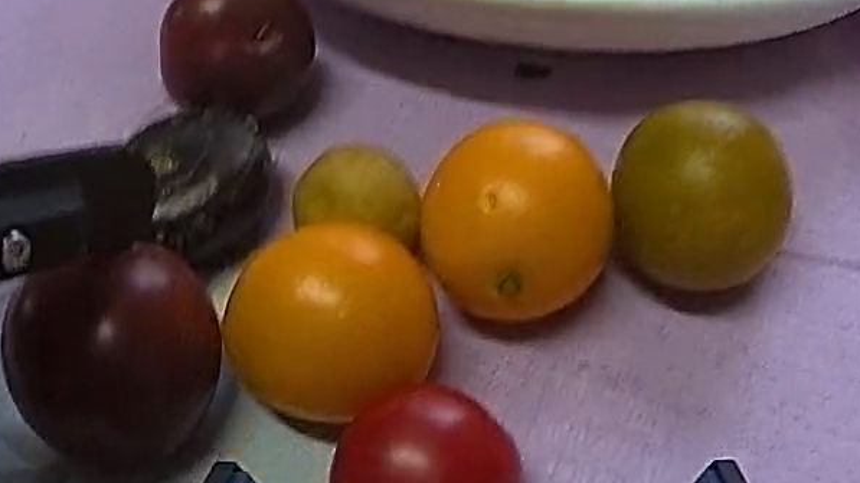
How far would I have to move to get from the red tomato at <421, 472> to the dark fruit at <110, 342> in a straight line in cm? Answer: 5.5
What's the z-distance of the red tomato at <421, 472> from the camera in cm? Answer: 13.0
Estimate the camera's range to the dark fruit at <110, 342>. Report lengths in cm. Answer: 13.6
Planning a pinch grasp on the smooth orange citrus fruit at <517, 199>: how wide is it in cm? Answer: 3.5
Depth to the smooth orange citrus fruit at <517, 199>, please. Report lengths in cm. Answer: 15.9
